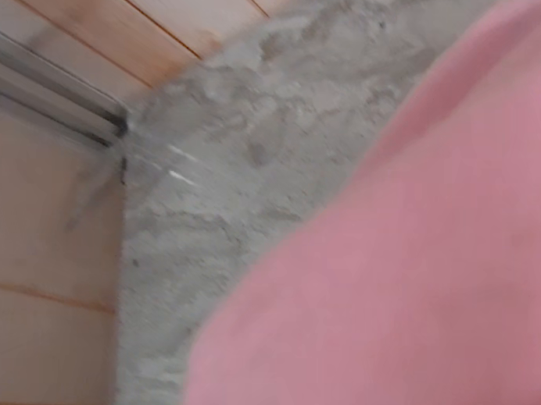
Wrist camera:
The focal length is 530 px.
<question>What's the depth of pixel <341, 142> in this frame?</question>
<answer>291 millimeters</answer>
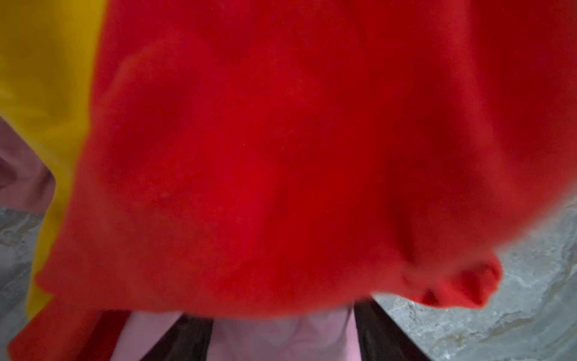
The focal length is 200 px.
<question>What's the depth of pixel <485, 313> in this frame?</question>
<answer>167 millimeters</answer>
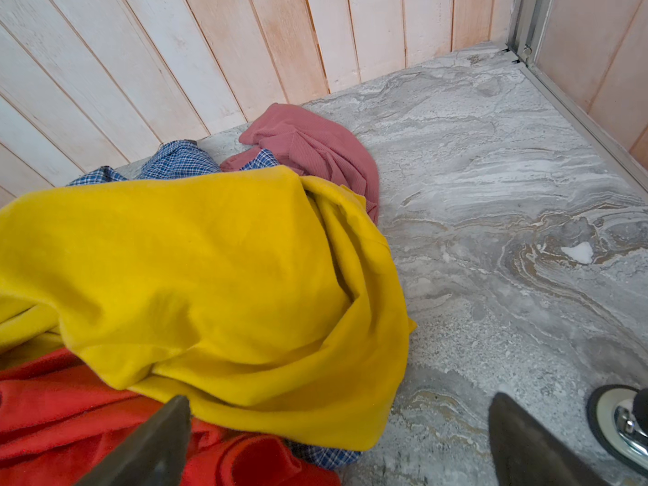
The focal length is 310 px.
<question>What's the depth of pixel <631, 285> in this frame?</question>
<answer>218 millimeters</answer>
